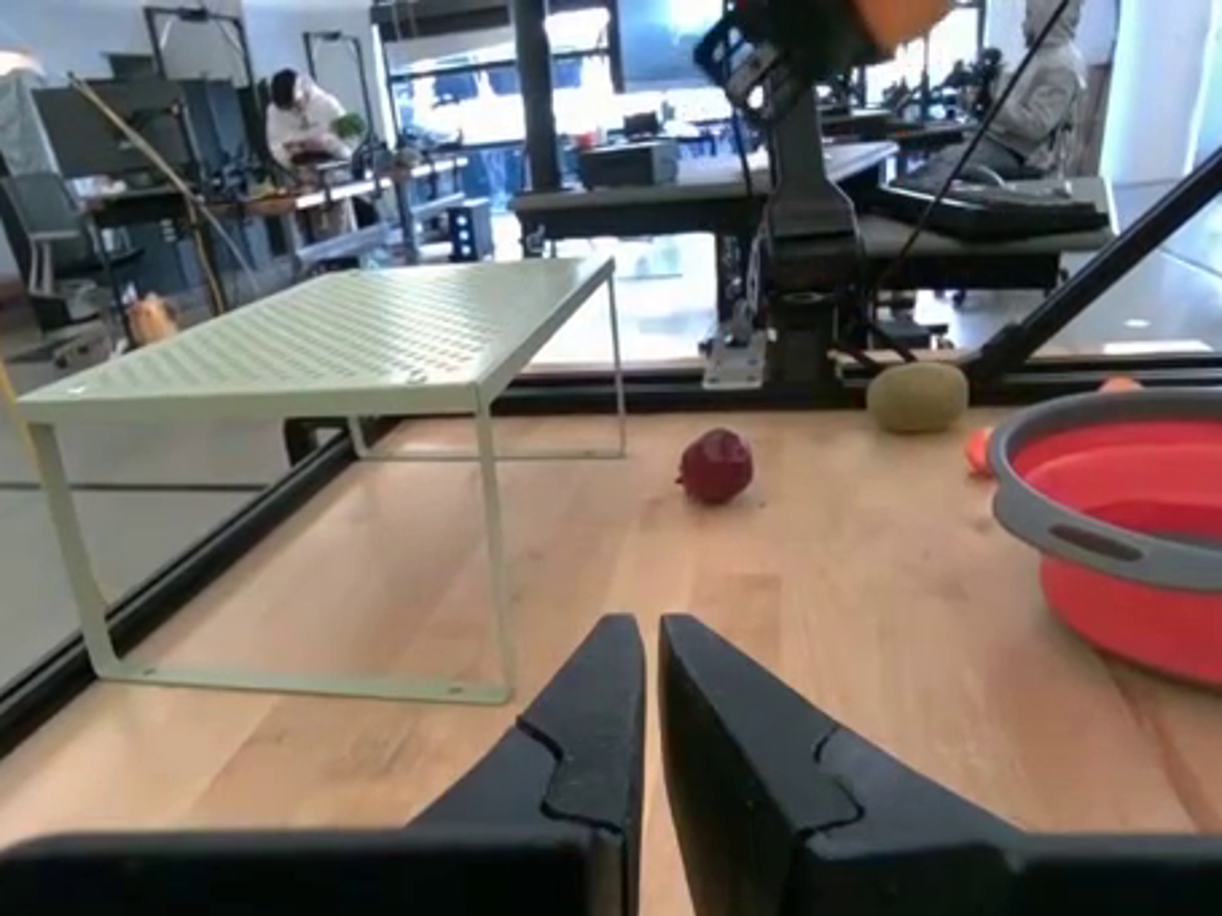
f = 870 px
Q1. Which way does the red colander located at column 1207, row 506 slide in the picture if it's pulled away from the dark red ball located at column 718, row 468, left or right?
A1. right

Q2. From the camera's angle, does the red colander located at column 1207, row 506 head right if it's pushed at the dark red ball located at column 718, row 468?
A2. no

